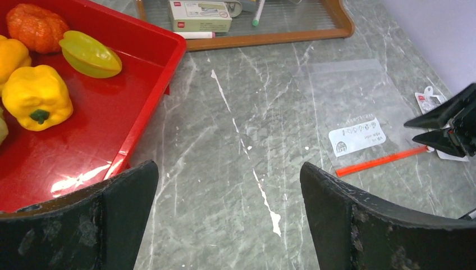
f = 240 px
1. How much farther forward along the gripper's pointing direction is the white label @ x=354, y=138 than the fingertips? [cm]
22.9 cm along the approach axis.
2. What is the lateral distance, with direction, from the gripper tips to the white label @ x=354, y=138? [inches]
Around 9.5 in to the right.
